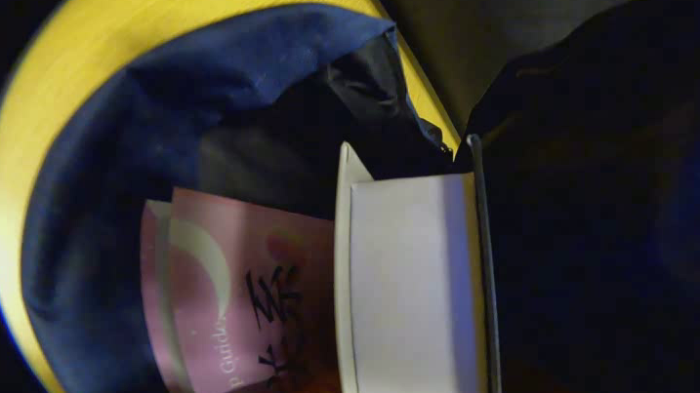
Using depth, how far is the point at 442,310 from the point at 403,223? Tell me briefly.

Around 2cm, point to point.

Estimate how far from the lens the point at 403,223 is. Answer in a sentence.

The depth is 6cm.

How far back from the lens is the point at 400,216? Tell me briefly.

6cm, roughly.

